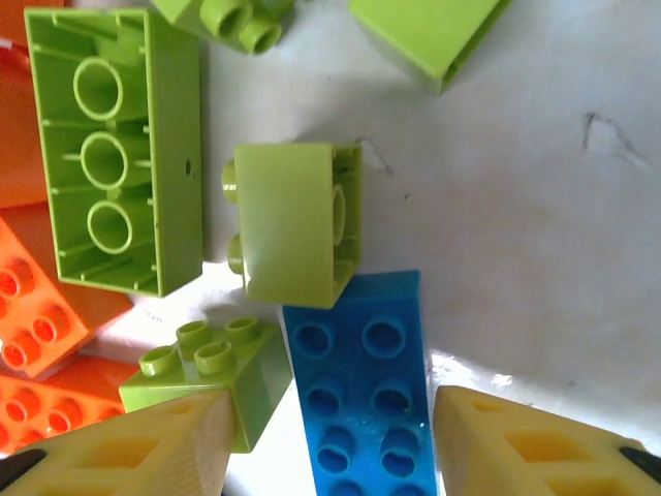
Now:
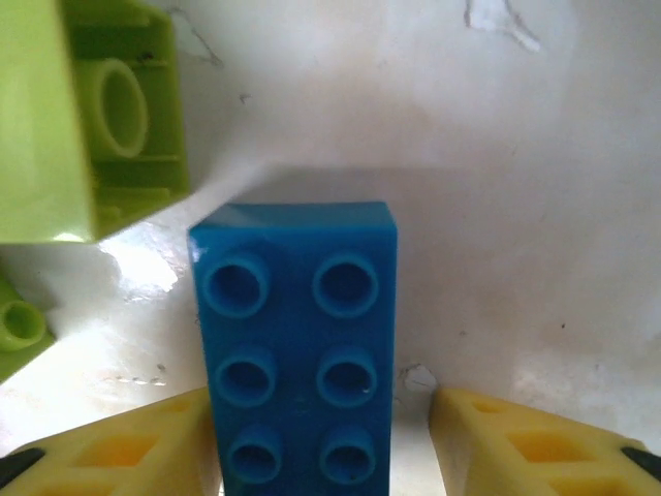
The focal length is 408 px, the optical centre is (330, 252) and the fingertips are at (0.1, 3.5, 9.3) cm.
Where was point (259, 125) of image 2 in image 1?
[416, 216]
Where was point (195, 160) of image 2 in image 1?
[366, 240]
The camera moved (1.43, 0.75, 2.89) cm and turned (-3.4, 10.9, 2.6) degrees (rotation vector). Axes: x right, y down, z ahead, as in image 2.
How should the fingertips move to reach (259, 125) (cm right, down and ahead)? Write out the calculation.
In image 1: (416, 216)
Lens distortion: small
With the camera's turn undone = (416, 216) rotated by (3.4, -10.9, -2.6) degrees = (335, 190)
Shift in x = 335 - 259 = 76 px
Pixels from centre = 335 - 330 = 5 px
Depth = (focal length × move right - pixels from centre × move ahead) / shift = (408 × 1.43 - 5 × 2.89) / 76 = (583.44 - 14.45) / 76 = 568.99 / 76 = 7.5 cm
Right of the camera = (x - centre x) × depth / focal length = (259 - 330) × 7.5 / 408 = -1.3 cm
Down from the camera = (y - centre y) × depth / focal length = (125 - 252) × 7.5 / 408 = -2.3 cm
Offset = (right, down, depth) - fingertips = (-1.3, -2.3, 7.5) - (0.1, 3.5, 9.3) = (-1.4, -5.8, -1.8) cm
Between the fingers? no
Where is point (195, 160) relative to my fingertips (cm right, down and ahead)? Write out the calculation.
In image 1: (366, 240)
Lens distortion: small
With the camera's turn undone = (366, 240) rotated by (3.4, -10.9, -2.6) degrees = (287, 216)
Shift in x = 287 - 195 = 92 px
Pixels from centre = 287 - 330 = -43 px
Depth = (focal length × move right - pixels from centre × move ahead) / shift = (408 × 1.43 - (-43) × 2.89) / 92 = (583.44 - (-124.27)) / 92 = 707.71 / 92 = 7.7 cm
Right of the camera = (x - centre x) × depth / focal length = (195 - 330) × 7.7 / 408 = -2.5 cm
Down from the camera = (y - centre y) × depth / focal length = (160 - 252) × 7.7 / 408 = -1.7 cm
Offset = (right, down, depth) - fingertips = (-2.5, -1.7, 7.7) - (0.1, 3.5, 9.3) = (-2.6, -5.2, -1.6) cm
Between the fingers? no
